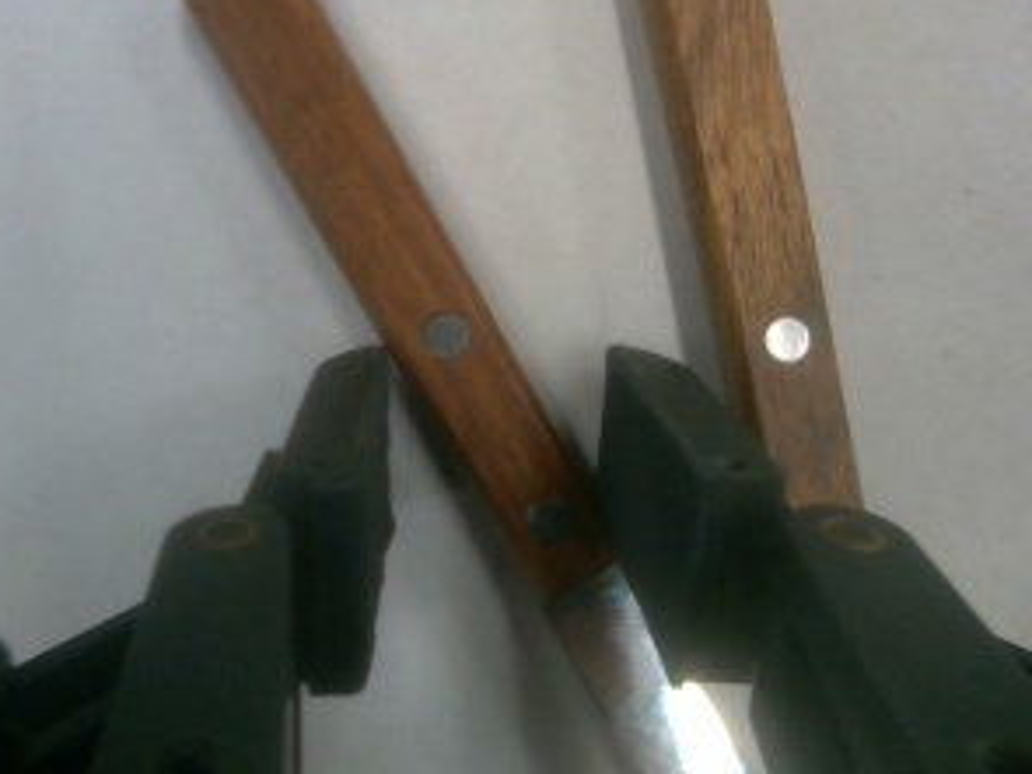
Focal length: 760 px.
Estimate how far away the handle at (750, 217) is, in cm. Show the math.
Real size ≈ 1.5 cm
Edges: (694, 229), (807, 206)
Apparent size = √((807 - 694)² + (229 - 206)²) = 115 px
Distance from the camera = focal length · real size / apparent size = 760 · 1.5 / 115 = 9.9 cm
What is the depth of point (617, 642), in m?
0.101
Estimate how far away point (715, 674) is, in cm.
7.2
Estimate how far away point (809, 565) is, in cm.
6.1
